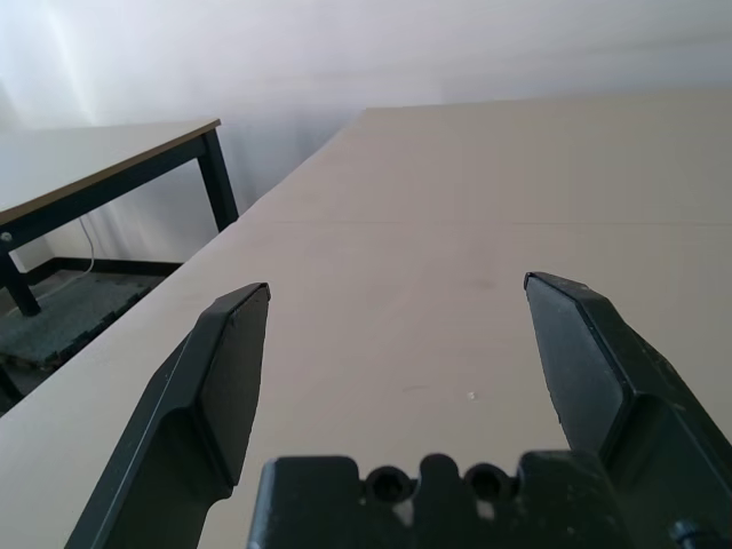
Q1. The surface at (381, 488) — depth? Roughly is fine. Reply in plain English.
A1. The surface at (381, 488) sits 7 cm from the camera.

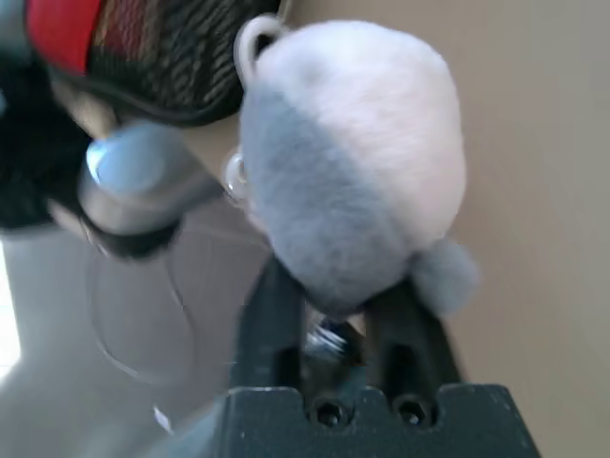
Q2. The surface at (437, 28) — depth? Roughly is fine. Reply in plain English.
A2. The surface at (437, 28) sits 12 cm from the camera.

